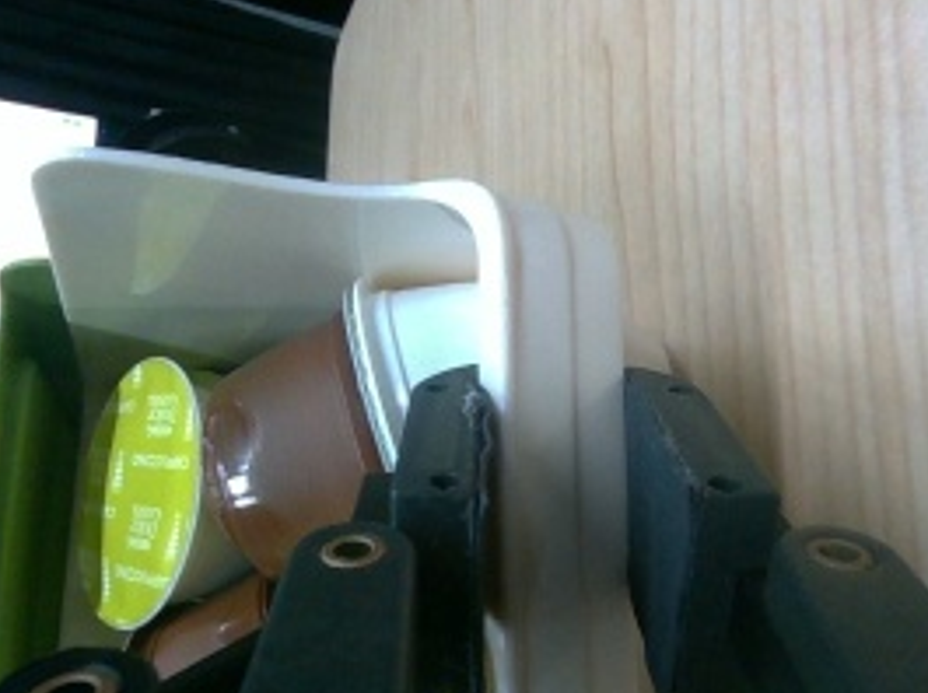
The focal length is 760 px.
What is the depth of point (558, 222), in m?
0.089
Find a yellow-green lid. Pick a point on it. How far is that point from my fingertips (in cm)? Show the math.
Where the fingertips would meet: at (548, 453), depth ≈ 11.2 cm
Yellow-green lid: at (141, 481), depth ≈ 13.7 cm
Ahead = object depth - fingertip depth = 13.7 - 11.2 = 2.5 cm
Right of the fingertips ≈ -7.1 cm
Down from the fingertips ≈ 0.7 cm
Total distance = √(ahead² + right² + down²) = √(2.5² + (-7.1)² + 0.7²) = 7.6 cm
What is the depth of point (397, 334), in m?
0.101
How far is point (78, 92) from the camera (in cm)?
164.4
